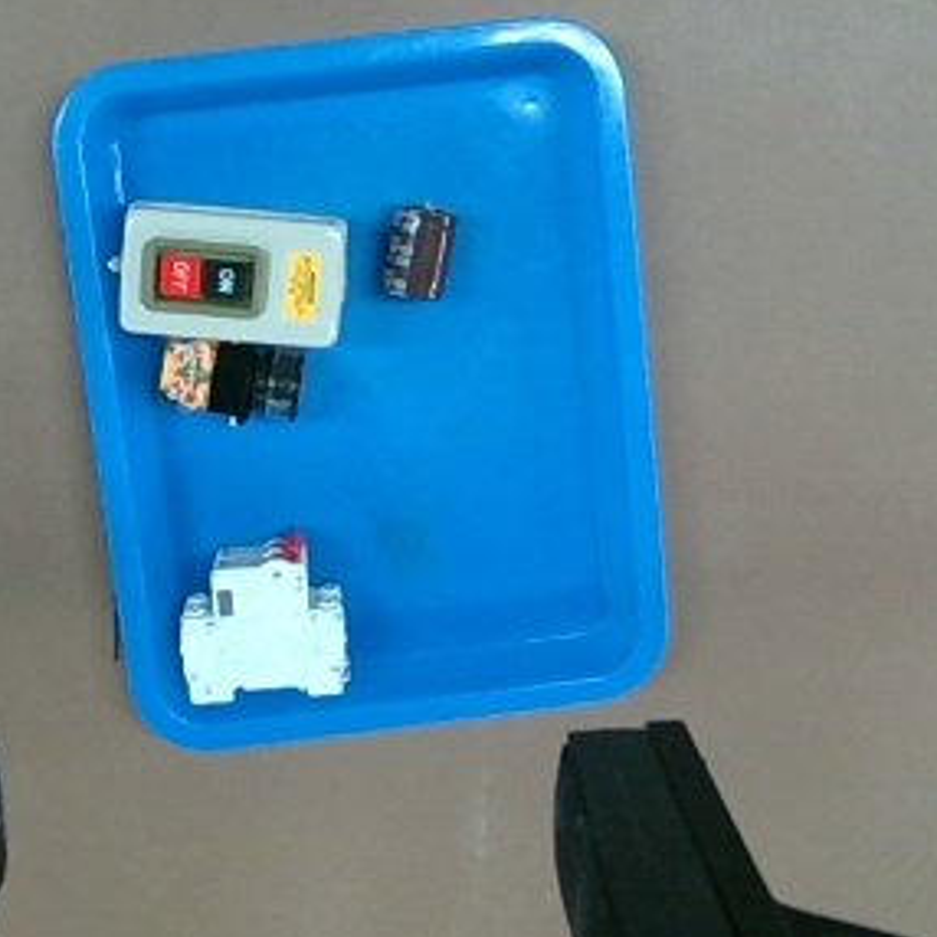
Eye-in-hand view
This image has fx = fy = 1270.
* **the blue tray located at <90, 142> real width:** 27 cm
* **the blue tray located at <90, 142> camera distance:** 58 cm
